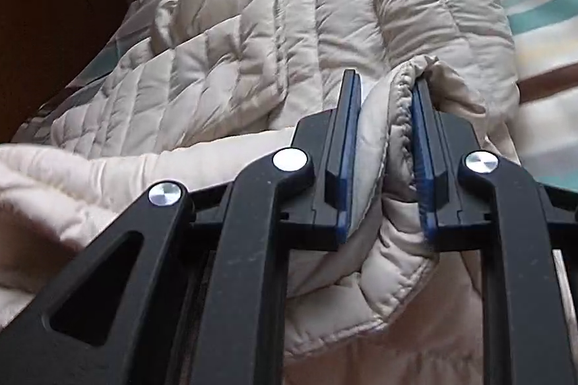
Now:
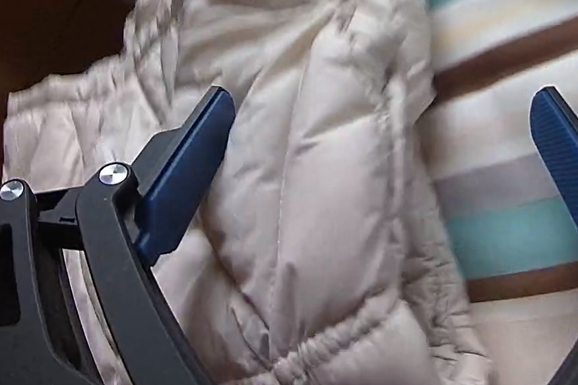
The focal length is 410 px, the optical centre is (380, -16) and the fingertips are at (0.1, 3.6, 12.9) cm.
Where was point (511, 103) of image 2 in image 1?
[572, 107]
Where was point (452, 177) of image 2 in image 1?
[533, 155]
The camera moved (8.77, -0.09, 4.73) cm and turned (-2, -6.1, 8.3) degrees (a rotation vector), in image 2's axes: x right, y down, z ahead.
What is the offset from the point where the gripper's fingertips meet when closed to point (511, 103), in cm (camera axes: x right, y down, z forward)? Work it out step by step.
Same point in image 1: (572, 107)
Lens distortion: too large to triangulate
Estimated depth ≈ 14.5 cm
Right of the camera ≈ 5.0 cm
Down from the camera ≈ 4.5 cm
From the fingertips = (right, down, depth) - fingertips = (5.0, 4.5, 14.5) - (0.1, 3.6, 12.9) = (4.9, 0.9, 1.6) cm
If I closed now, would that point be between the fingertips? maybe
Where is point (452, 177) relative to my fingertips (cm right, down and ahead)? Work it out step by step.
Same point in image 1: (533, 155)
Lens distortion: too large to triangulate
Estimated depth ≈ 14.1 cm
Right of the camera ≈ 2.7 cm
Down from the camera ≈ 7.3 cm
From the fingertips = (right, down, depth) - fingertips = (2.7, 7.3, 14.1) - (0.1, 3.6, 12.9) = (2.6, 3.7, 1.2) cm
If I closed now, would that point be between the fingertips? no
